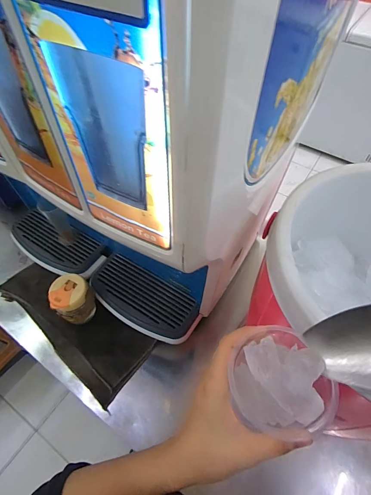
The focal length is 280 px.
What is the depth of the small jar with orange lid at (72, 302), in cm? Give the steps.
Edge pixels: (72, 274), (72, 323)
True size ≈ 10.8 cm
Size in pixels = 323 − 274 = 49 px
Depth = focal length × true size ÷ size in pixels = 280 × 10.8 ÷ 49 = 61.7 cm
